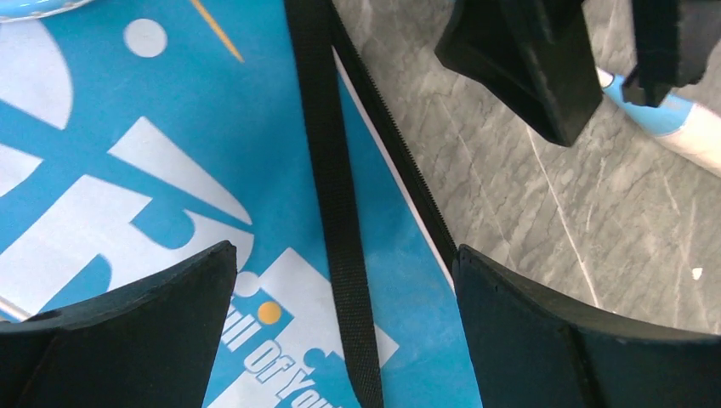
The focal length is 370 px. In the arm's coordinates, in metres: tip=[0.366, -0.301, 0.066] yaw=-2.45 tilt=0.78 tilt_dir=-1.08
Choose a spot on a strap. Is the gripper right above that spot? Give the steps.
Strap: at (340, 170)
Going straight down, the gripper lands at: (333, 231)
Gap right in the picture ≈ 0.003 m
Gap up in the picture ≈ 0.031 m
Picture right, in the arm's axes = (cos(yaw), sin(yaw)) = (cos(-2.45), sin(-2.45)) = (-0.770, -0.638)
Picture up, in the arm's axes = (-sin(yaw), cos(yaw)) = (0.638, -0.770)
Move = gap right × picture right + gap up × picture up = 0.003 × (-0.770, -0.638) + 0.031 × (0.638, -0.770) = (0.017, -0.026) m
New position = tip + move = (0.366, -0.301) + (0.017, -0.026) = (0.383, -0.327) m
Length of the move = √(0.017² + (-0.026)²) = 0.031 m
Lined up (within 0.02 m)? 0.031 ≥ 0.02, so no
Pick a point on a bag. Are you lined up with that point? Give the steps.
Bag: at (170, 170)
Going straight down, the gripper lands at: (333, 231)
Gap right in the picture ≈ -0.075 m
Gap up in the picture ≈ 0.031 m
Picture right, in the arm's axes = (cos(yaw), sin(yaw)) = (cos(-2.45), sin(-2.45)) = (-0.770, -0.638)
Picture up, in the arm's axes = (-sin(yaw), cos(yaw)) = (0.638, -0.770)
Move = gap right × picture right + gap up × picture up = -0.075 × (-0.770, -0.638) + 0.031 × (0.638, -0.770) = (0.078, 0.024) m
New position = tip + move = (0.366, -0.301) + (0.078, 0.024) = (0.444, -0.277) m
Length of the move = √(0.078² + 0.024²) = 0.082 m
Lined up (within 0.02 m)? 0.082 ≥ 0.02, so no
